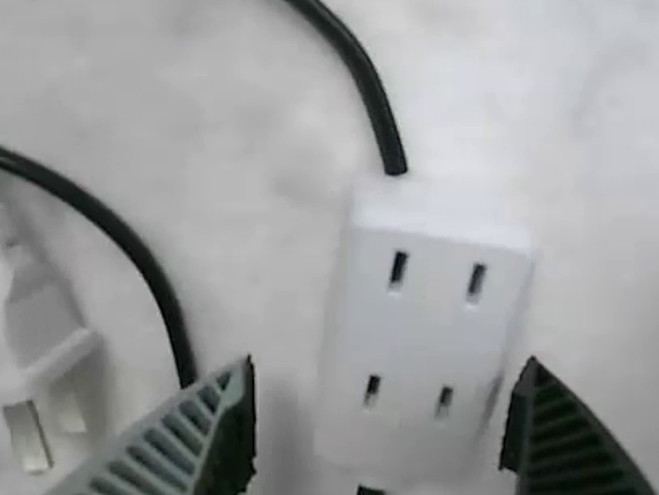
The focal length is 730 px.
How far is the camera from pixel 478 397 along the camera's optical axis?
0.134 metres

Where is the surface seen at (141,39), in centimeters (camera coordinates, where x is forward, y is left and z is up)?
(11.1, 2.9, 3.2)

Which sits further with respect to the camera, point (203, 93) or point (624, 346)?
point (624, 346)

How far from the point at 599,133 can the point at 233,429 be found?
0.243ft

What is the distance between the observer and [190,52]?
0.112m

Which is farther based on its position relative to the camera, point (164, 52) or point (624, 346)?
point (624, 346)

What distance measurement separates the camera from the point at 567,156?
12.1 cm

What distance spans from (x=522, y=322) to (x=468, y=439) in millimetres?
24

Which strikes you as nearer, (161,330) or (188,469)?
(188,469)

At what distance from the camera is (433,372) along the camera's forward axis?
0.432 feet

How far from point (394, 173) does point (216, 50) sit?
0.113 ft

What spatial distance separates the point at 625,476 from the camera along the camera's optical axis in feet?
0.329

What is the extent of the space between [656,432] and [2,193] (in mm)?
126

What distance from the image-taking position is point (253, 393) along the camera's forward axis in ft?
0.406

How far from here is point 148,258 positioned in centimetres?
12.4

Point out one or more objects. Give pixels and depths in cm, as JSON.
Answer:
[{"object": "loose two-prong plug", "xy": [23, 346], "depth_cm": 12.6}, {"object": "white outlet socket", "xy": [425, 329], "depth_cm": 12.9}]

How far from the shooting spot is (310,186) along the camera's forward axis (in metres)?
0.121

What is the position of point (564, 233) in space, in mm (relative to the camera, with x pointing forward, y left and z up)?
(126, -39, 2)
